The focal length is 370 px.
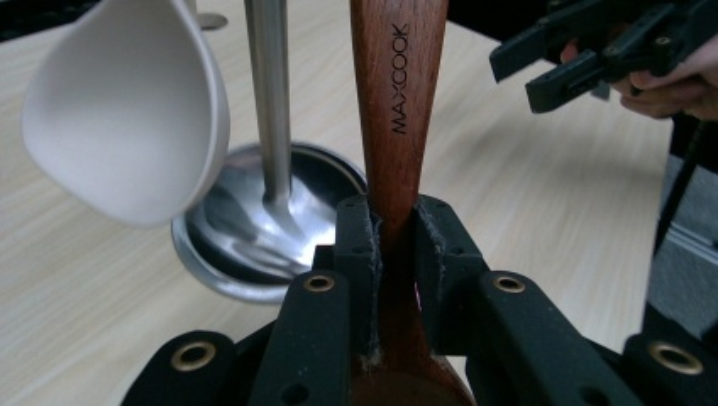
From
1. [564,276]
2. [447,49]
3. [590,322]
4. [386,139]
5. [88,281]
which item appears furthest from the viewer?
[447,49]

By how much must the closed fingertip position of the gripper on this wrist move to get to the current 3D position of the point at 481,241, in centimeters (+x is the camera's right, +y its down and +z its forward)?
(8.4, 2.1, 16.6)

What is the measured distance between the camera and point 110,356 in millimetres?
197

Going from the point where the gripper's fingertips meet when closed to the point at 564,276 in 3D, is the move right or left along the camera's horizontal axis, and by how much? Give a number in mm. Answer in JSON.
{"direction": "right", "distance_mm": 141}

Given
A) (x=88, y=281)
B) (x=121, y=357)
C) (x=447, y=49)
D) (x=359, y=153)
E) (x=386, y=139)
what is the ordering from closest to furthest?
(x=386, y=139) < (x=121, y=357) < (x=88, y=281) < (x=359, y=153) < (x=447, y=49)

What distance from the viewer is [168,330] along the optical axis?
210 millimetres

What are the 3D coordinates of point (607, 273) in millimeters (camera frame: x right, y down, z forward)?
(187, 53, 275)

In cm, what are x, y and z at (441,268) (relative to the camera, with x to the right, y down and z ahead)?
(1.6, 1.3, 7.4)

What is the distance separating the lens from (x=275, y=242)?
0.250 m

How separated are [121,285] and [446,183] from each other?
24.8 cm

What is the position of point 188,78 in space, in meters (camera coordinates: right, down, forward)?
(-0.068, -0.050, 0.146)

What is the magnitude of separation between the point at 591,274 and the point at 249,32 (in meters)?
0.280

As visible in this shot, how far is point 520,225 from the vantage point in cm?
29.5

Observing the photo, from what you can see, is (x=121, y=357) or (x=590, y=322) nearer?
(x=121, y=357)

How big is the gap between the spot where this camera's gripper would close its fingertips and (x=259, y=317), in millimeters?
142

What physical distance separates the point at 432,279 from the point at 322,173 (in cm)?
22.7

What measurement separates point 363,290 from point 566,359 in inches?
1.47

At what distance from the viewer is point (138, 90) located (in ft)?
0.498

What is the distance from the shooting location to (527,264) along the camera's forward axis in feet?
0.889

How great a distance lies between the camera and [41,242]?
23.4 centimetres

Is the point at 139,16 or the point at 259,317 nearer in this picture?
the point at 139,16

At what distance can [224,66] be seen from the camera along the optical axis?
387 millimetres

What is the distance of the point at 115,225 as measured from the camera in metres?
0.248

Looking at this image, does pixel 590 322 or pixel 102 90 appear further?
pixel 590 322

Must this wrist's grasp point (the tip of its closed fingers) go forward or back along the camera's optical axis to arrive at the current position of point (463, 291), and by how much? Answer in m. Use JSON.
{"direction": "back", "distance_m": 0.038}

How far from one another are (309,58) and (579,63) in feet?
0.946

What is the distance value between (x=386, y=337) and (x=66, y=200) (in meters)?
0.270
